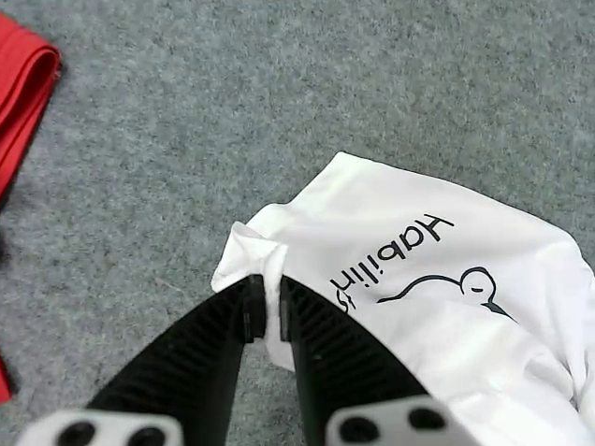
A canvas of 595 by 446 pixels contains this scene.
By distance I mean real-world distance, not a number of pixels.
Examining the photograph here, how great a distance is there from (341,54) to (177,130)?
10.8 cm

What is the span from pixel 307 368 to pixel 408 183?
0.164 m

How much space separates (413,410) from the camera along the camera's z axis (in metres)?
0.078

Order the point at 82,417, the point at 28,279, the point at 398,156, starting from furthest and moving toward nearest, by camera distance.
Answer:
the point at 398,156
the point at 28,279
the point at 82,417

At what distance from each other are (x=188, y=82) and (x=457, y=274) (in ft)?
0.592

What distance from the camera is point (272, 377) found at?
0.802 feet

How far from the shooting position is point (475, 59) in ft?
0.892

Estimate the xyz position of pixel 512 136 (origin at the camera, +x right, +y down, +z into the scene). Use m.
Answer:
(0.137, -0.056, 0.277)

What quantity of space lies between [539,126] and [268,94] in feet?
0.579

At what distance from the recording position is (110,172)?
22.8 cm

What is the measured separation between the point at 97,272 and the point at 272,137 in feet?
0.399

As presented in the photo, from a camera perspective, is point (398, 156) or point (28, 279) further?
point (398, 156)

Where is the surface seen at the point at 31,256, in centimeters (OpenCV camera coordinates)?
(-14.0, 1.8, 22.1)

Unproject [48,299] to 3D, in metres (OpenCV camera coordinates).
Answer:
(-0.131, 0.040, 0.222)

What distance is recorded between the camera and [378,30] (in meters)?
0.260

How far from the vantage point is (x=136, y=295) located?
0.756 feet

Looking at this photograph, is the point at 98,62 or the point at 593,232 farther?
the point at 593,232

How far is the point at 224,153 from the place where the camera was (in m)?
0.241

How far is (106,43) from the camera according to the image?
0.228 m

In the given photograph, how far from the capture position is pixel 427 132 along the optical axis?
0.871 feet

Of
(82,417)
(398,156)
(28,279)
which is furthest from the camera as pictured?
(398,156)

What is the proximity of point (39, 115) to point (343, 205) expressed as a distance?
0.548 feet

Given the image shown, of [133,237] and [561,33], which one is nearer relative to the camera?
[133,237]
